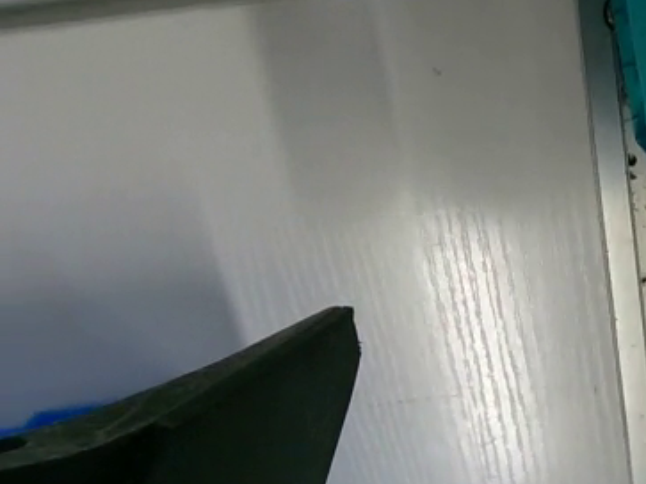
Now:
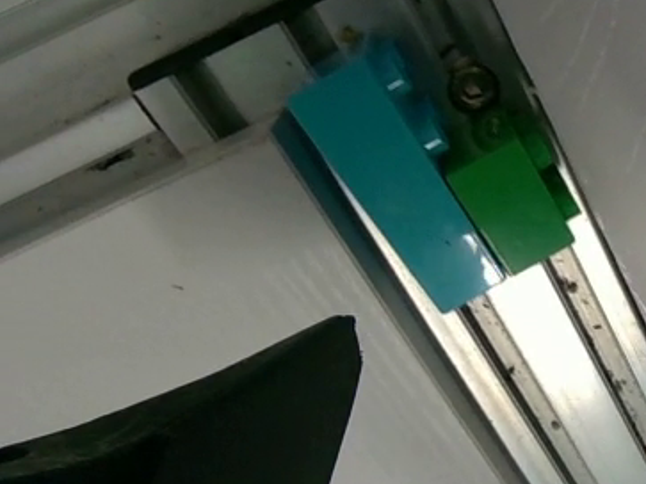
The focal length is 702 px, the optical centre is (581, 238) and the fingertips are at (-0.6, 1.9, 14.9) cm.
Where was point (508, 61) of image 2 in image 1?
out of view
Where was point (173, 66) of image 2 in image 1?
out of view
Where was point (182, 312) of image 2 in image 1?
[434, 96]
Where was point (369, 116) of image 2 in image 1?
out of view
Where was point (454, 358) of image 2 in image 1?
[610, 242]
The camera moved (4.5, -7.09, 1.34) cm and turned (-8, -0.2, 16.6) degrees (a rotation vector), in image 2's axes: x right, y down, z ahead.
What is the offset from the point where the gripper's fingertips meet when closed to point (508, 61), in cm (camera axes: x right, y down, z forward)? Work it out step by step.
Match in image 1: out of view, so can't triangulate
Depth by eye ≈ 18.2 cm
Right of the camera = (x − centre x) × depth / focal length = (508 − 581) × 18.2 / 702 = -1.9 cm
Down from the camera = (y − centre y) × depth / focal length = (61 − 238) × 18.2 / 702 = -4.6 cm
From the fingertips = (right, down, depth) − fingertips = (-1.9, -4.6, 18.2) − (-0.6, 1.9, 14.9) = (-1.3, -6.5, 3.3) cm
If I closed now, would that point be between the fingertips? no
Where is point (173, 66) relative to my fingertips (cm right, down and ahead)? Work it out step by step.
Match in image 1: out of view, so can't triangulate
Depth by eye ≈ 16.7 cm
Right of the camera ≈ -9.9 cm
Down from the camera ≈ -4.2 cm
From the fingertips = (right, down, depth) − fingertips = (-9.9, -4.2, 16.7) − (-0.6, 1.9, 14.9) = (-9.3, -6.1, 1.8) cm
If I closed now, would that point be between the fingertips? no
